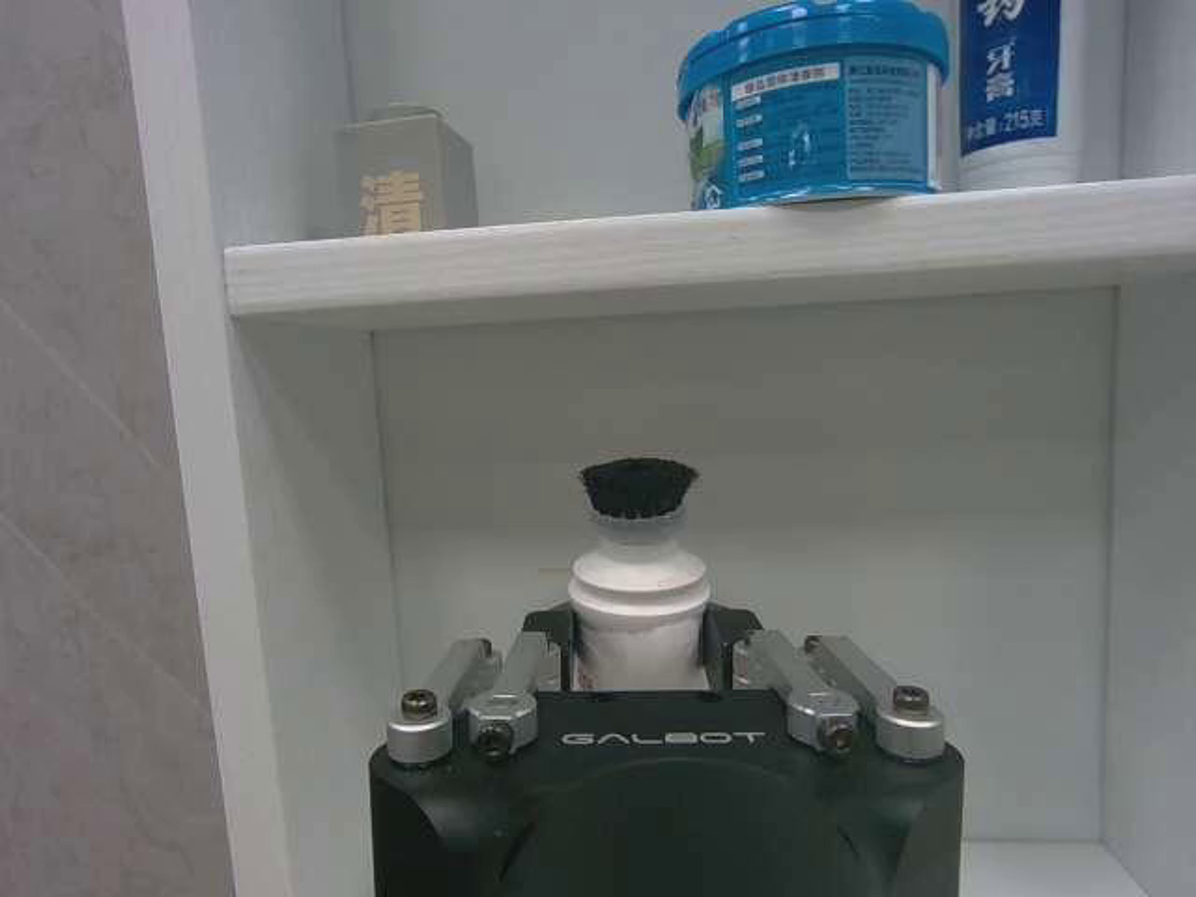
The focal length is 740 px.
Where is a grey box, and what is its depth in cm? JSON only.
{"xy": [408, 174], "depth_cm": 21.1}
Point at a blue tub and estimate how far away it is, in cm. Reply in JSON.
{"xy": [811, 101], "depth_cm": 16.7}
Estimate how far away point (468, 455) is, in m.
0.285
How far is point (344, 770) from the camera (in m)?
0.241
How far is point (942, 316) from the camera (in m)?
0.262
